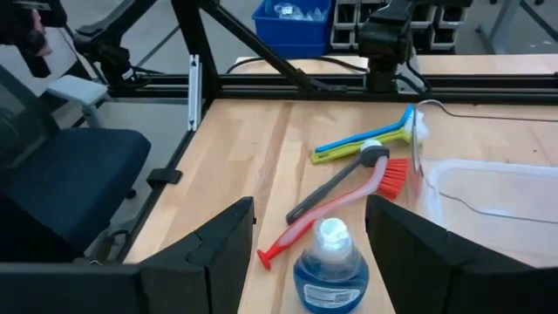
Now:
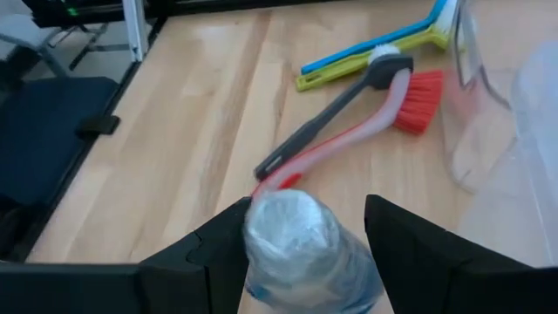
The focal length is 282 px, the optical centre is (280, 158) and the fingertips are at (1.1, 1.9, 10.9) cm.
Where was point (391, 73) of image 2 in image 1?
[375, 158]
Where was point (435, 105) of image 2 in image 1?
[403, 181]
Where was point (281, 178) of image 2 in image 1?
[302, 224]
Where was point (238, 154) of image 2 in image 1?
[272, 205]
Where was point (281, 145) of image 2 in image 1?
[303, 200]
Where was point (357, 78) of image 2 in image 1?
[353, 159]
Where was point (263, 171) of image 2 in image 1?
[292, 217]
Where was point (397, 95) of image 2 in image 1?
[379, 172]
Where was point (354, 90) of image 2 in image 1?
[351, 167]
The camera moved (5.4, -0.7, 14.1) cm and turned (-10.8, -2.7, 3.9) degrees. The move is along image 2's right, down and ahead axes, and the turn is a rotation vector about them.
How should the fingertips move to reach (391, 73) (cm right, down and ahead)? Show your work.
Same point in image 1: (375, 158)
Lens distortion: small
Corrected for the turn = (375, 158) rotated by (10.8, 2.7, -3.9) degrees = (390, 97)
Parallax in y = 97 - 73 = 24 px
Pixels from centre = 97 - 158 = -61 px
Depth = (focal length × move down - pixels from centre × move ahead) / parallax = (282 × (-0.7) - (-61) × 14.1) / 24 = (-197.4 - (-860.1)) / 24 = 662.7 / 24 = 27.6 cm
Right of the camera = (x - centre x) × depth / focal length = (391 - 280) × 27.6 / 282 = 10.9 cm
Down from the camera = (y - centre y) × depth / focal length = (73 - 158) × 27.6 / 282 = -8.3 cm
From the fingertips = (right, down, depth) - fingertips = (10.9, -8.3, 27.6) - (1.1, 1.9, 10.9) = (9.8, -10.2, 16.7) cm
Is that point where the fingertips would close? no
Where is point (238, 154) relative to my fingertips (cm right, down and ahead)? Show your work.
Same point in image 1: (272, 205)
Lens distortion: small
Corrected for the turn = (272, 205) rotated by (10.8, 2.7, -3.9) degrees = (287, 151)
Parallax in x = 287 - 238 = 49 px
Pixels from centre = 287 - 280 = 7 px
Depth = (focal length × move right - pixels from centre × move ahead) / parallax = (282 × 5.4 - 7 × 14.1) / 49 = (1522.8 - 98.7) / 49 = 1424.1 / 49 = 29.1 cm
Right of the camera = (x - centre x) × depth / focal length = (238 - 280) × 29.1 / 282 = -4.3 cm
Down from the camera = (y - centre y) × depth / focal length = (154 - 158) × 29.1 / 282 = -0.4 cm
From the fingertips = (right, down, depth) - fingertips = (-4.3, -0.4, 29.1) - (1.1, 1.9, 10.9) = (-5.4, -2.3, 18.2) cm
Is that point where the fingertips would close? no
